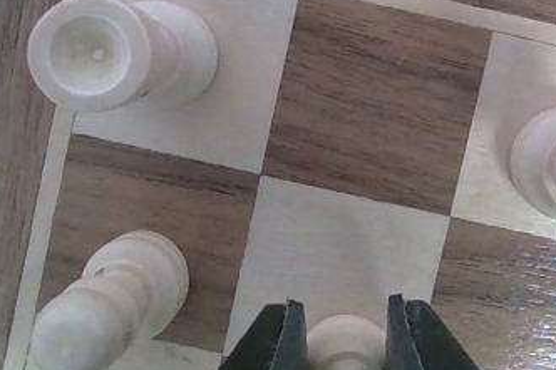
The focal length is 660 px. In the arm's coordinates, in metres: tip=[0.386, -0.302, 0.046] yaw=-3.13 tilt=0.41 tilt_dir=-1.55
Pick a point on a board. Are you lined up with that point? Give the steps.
Board: pixel (334, 179)
Where the gripper would land: (347, 340)
Offset right in the picture ≈ -0.002 m
Offset up in the picture ≈ 0.022 m
Picture right, in the arm's axes = (cos(yaw), sin(yaw)) = (cos(-3.13), sin(-3.13)) = (-1.000, -0.012)
Picture up, in the arm's axes = (-sin(yaw), cos(yaw)) = (0.012, -1.000)
Move = offset right × picture right + offset up × picture up = -0.002 × (-1.000, -0.012) + 0.022 × (0.012, -1.000) = (0.002, -0.022) m
New position = tip + move = (0.386, -0.302) + (0.002, -0.022) = (0.388, -0.324) m
Length of the move = √(0.002² + (-0.022)²) = 0.022 m
Lined up (within 0.02 m)? 0.022 ≥ 0.02, so no
